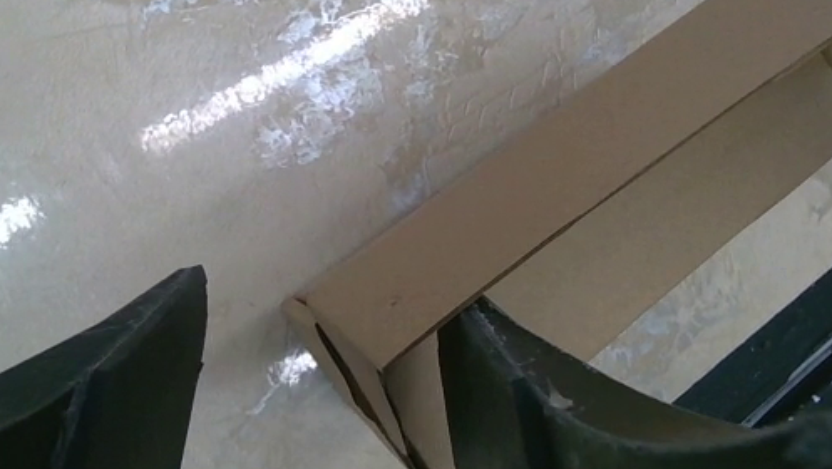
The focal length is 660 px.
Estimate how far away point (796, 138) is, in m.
0.193
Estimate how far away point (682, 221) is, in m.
0.183
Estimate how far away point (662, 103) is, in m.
0.167
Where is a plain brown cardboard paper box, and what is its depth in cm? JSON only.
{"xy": [774, 118], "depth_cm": 19.2}
